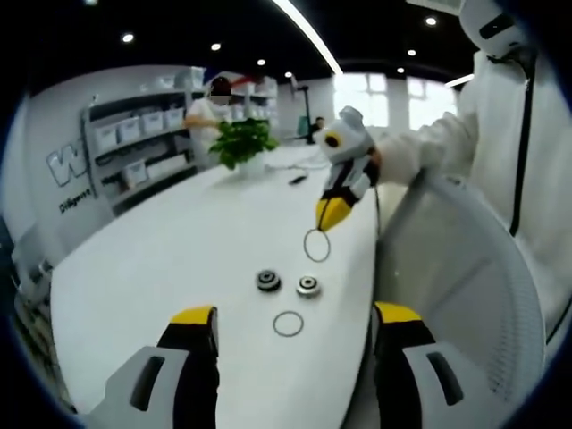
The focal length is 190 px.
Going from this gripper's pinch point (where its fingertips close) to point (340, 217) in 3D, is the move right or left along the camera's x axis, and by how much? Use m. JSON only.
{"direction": "right", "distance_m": 0.061}

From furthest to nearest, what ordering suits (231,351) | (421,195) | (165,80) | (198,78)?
(198,78)
(165,80)
(421,195)
(231,351)

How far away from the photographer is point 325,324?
0.242 metres

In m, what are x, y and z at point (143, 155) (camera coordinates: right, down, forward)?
(-2.104, -0.916, 1.989)

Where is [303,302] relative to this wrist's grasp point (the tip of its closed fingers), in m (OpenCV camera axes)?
(0.016, 0.075, 0.168)

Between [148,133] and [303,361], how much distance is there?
244.3 centimetres

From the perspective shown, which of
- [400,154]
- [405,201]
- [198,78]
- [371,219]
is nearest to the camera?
[400,154]

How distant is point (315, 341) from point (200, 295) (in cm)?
21.8

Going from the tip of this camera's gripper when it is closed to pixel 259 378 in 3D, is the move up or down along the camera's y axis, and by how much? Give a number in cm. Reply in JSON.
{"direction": "down", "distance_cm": 14.1}

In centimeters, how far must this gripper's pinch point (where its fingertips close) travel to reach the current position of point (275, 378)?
15.2

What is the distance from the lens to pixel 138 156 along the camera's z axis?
192.6 cm

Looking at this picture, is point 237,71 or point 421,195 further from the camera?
point 237,71

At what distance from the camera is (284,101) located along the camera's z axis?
462.8 centimetres

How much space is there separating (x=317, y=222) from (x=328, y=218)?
20 mm

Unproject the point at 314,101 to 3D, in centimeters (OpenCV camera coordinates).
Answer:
(64.5, -330.3, 457.1)

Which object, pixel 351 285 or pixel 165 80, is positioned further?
pixel 165 80

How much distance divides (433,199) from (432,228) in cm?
5.8

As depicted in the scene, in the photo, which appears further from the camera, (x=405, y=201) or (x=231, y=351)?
(x=405, y=201)

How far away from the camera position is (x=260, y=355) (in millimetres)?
205

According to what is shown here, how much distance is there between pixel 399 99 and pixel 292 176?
4.882 m

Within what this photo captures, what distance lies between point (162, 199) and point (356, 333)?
3.443 feet

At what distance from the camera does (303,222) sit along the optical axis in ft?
1.678

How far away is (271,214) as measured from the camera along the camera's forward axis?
1.875 feet

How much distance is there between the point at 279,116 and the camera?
4834 mm

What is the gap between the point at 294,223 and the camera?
508mm

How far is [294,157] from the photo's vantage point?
1335mm

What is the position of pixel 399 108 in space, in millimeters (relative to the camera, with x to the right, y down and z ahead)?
(2809, -2883, 3746)
